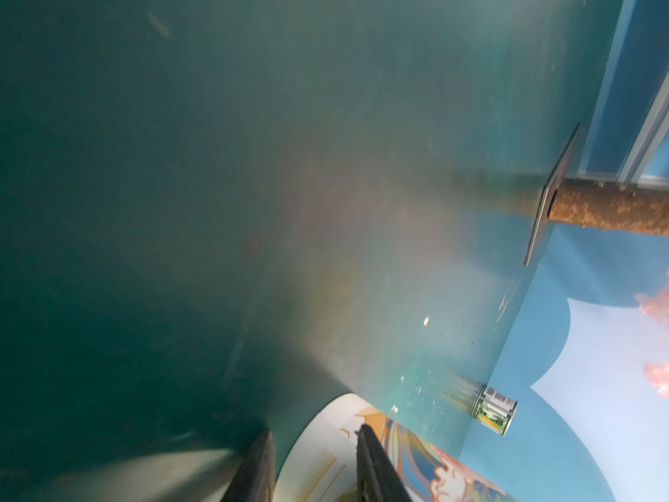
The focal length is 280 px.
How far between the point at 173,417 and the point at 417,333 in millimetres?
144

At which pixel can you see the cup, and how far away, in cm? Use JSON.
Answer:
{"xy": [335, 461], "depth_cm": 9.8}

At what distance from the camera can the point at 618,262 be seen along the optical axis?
0.549m

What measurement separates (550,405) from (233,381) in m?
0.698

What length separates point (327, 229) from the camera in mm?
84

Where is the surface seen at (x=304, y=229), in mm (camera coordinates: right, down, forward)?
(-8, -5, 77)

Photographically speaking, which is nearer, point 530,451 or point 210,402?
point 210,402

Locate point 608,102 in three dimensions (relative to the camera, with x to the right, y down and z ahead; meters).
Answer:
(0.405, -0.206, 0.453)

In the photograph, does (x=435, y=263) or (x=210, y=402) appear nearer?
(x=210, y=402)

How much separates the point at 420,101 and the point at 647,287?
68.0 cm

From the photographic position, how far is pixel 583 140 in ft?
1.620

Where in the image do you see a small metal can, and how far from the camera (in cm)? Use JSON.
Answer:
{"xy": [494, 411], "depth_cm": 52.7}

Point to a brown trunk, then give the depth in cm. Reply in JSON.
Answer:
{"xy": [634, 212], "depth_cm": 37.3}

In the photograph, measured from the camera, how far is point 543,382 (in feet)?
1.860

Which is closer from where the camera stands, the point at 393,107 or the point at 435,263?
the point at 393,107

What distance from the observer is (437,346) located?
0.223 meters

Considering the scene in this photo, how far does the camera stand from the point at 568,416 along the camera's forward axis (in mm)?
543

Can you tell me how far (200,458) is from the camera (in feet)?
0.234

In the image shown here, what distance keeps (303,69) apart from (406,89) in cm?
4.3

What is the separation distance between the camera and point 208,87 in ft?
0.161
